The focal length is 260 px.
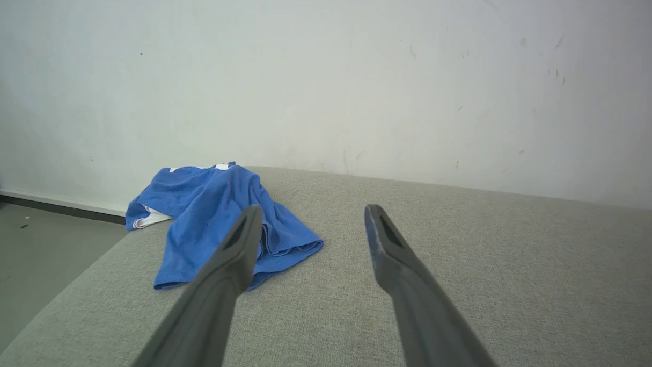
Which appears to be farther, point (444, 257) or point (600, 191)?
point (600, 191)

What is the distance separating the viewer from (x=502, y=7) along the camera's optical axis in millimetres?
461

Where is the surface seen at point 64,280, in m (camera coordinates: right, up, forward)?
(-0.777, -0.290, 0.755)

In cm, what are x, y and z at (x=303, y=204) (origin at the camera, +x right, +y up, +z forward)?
(-3.5, -3.3, 41.5)

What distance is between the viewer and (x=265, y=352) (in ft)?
0.75

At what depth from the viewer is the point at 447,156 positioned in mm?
615

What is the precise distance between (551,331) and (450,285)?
0.09m

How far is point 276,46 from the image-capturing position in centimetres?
56.8

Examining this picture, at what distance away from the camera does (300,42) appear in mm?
556

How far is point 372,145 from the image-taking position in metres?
0.64

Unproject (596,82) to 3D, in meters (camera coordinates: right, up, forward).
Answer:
(0.522, 0.194, 0.486)

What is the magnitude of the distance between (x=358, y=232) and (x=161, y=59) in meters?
0.64

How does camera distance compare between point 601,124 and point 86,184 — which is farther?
point 86,184

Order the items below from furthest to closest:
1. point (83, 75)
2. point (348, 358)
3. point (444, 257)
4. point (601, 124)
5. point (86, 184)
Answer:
point (86, 184)
point (83, 75)
point (601, 124)
point (444, 257)
point (348, 358)

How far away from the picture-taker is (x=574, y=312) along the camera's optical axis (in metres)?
0.25

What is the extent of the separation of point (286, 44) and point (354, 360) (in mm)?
572

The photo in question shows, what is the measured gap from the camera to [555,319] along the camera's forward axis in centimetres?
24.8

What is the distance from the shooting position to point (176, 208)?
35.7 cm

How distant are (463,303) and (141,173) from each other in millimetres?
924

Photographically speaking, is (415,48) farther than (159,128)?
No

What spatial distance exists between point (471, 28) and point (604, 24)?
0.23 metres

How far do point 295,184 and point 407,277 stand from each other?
0.42 m

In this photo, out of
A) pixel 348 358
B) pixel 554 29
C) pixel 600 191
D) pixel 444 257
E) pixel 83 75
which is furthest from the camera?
pixel 83 75
